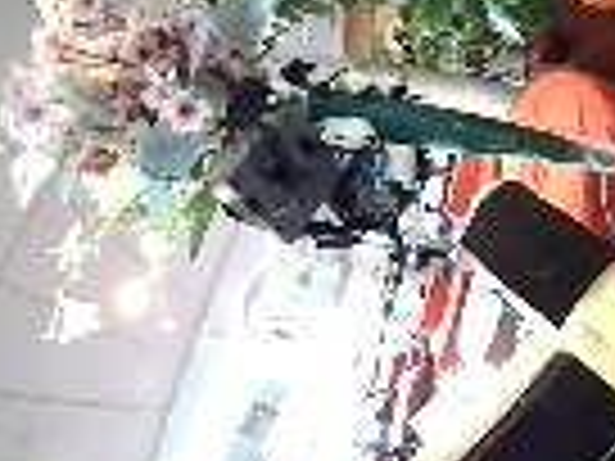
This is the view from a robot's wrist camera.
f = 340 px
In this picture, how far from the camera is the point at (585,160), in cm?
20.5
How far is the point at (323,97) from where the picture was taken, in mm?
247
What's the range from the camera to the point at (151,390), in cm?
238.9
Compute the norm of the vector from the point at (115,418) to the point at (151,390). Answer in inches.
15.9
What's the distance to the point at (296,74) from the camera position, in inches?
9.8
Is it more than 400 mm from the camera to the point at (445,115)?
No.
